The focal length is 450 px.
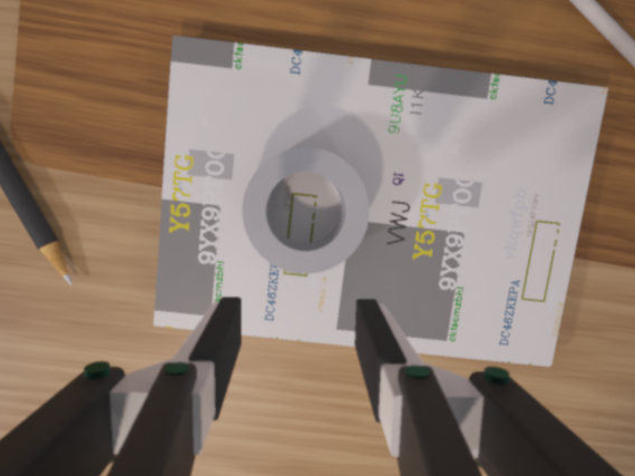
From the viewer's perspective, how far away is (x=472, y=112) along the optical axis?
193 millimetres

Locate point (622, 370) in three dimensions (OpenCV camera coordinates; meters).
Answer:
(0.151, 0.066, 0.228)

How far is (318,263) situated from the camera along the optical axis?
0.182m

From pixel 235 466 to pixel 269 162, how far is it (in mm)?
158

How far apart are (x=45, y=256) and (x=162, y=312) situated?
0.207 feet

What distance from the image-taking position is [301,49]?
0.195 m

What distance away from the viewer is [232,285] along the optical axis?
0.202m

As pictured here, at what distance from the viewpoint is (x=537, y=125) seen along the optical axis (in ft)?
0.640

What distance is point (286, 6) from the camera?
192 mm

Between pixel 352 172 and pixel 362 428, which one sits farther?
pixel 362 428

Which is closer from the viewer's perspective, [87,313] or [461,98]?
[461,98]

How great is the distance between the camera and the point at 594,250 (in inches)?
8.48

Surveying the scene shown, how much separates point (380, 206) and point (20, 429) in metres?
0.156

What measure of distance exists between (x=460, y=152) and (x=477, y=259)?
0.049 metres

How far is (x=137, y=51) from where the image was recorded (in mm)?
192

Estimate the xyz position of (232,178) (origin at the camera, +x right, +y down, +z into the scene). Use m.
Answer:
(-0.037, -0.026, 0.194)
